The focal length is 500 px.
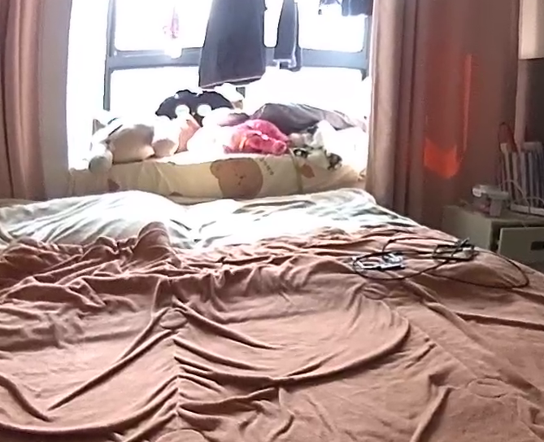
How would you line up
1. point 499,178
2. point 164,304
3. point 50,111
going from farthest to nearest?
1. point 499,178
2. point 50,111
3. point 164,304

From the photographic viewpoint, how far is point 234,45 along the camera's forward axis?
2.292 m

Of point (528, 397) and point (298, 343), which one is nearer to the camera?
point (528, 397)

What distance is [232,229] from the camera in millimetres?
1546

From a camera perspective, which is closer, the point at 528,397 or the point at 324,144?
the point at 528,397

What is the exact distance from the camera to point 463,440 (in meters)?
0.461

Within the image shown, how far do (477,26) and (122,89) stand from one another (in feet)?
5.839

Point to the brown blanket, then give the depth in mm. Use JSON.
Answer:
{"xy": [239, 388], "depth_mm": 613}

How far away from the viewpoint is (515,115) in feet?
7.182

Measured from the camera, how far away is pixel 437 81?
204.3cm

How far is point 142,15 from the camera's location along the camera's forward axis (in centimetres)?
244.0

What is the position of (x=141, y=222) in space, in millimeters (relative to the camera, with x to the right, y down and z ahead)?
(-364, -5, 1370)

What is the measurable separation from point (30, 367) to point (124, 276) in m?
0.326

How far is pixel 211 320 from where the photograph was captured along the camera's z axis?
874 mm

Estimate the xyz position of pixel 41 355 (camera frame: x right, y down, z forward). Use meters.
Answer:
(-0.397, 0.201, 0.758)

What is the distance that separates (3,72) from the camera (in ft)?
5.408

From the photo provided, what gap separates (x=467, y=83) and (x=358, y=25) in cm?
91.1

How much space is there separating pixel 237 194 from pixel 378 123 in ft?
2.126
